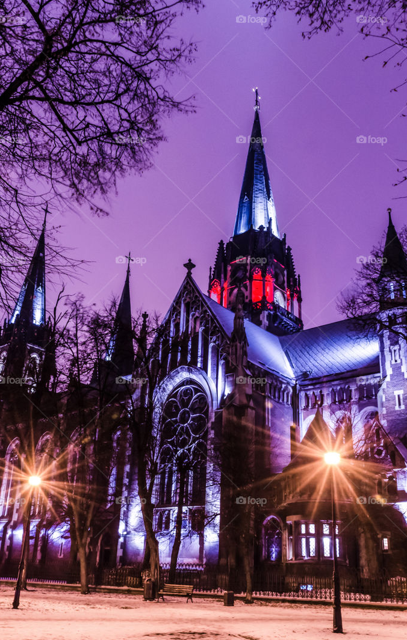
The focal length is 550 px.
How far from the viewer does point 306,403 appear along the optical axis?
146 feet

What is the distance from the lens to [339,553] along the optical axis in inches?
1258

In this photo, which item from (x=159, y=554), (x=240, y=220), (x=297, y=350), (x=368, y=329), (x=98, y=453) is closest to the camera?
(x=368, y=329)

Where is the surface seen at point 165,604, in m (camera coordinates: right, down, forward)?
(-1.46, 10.93, 20.53)

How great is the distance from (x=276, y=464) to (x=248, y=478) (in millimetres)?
10411

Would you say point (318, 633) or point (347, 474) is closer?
point (318, 633)

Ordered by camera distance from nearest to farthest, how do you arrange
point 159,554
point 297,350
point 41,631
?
point 41,631, point 159,554, point 297,350

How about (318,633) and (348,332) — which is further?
(348,332)

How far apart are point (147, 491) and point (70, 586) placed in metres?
7.51

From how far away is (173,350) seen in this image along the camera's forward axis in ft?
134

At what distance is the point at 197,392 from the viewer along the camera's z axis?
42748 millimetres

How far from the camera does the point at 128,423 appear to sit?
1157 inches

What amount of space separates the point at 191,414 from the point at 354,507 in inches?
613

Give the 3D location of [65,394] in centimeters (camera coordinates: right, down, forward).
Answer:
(-735, 399, 2891)

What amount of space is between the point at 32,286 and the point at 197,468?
32192mm

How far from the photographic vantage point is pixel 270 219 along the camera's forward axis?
199ft

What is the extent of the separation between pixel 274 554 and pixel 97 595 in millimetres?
14103

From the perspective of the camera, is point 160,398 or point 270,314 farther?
point 270,314

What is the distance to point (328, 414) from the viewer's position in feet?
140

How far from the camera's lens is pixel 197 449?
128 ft

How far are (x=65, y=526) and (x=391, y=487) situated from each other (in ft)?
95.2

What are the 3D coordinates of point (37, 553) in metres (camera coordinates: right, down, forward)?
(-15.08, 21.28, 48.75)

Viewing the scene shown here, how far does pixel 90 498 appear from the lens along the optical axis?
2903cm
